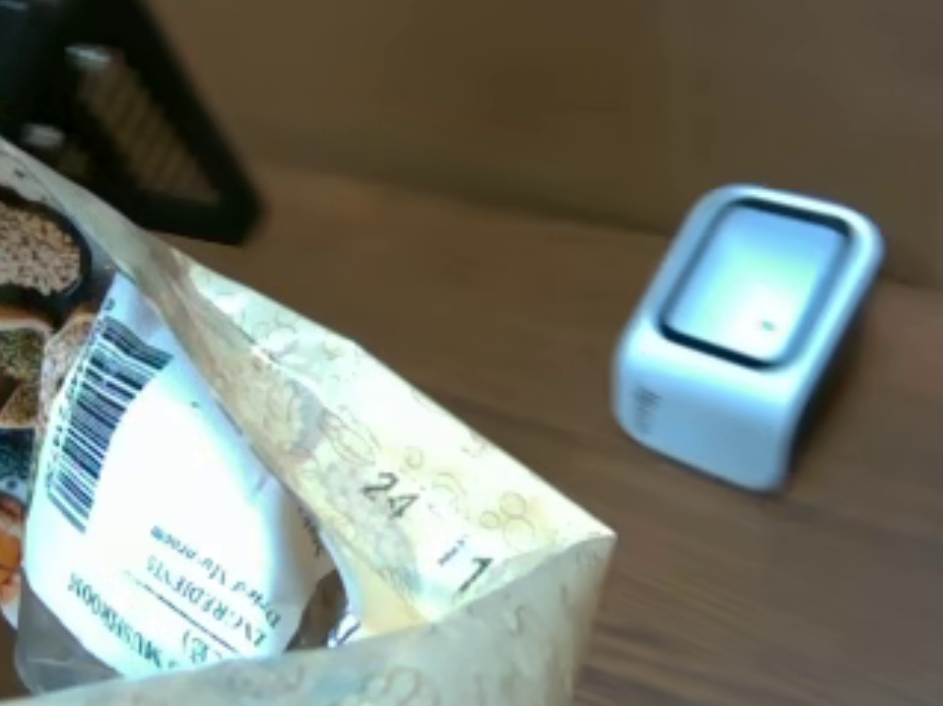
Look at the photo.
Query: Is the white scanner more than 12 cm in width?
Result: No.
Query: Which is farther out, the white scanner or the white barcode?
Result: The white scanner.
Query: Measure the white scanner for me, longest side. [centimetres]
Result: 13.9 cm.
